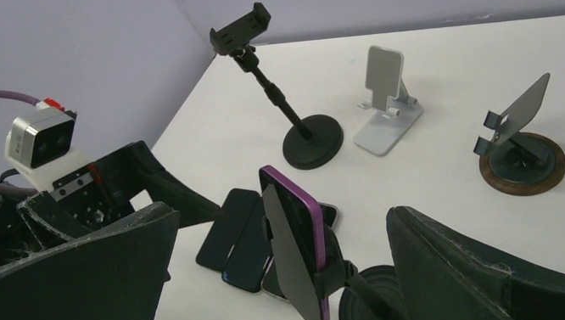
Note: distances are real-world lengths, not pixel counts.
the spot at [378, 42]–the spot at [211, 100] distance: 411 millimeters
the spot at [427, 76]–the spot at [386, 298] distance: 374 millimeters
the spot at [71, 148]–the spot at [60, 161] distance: 17 millimeters
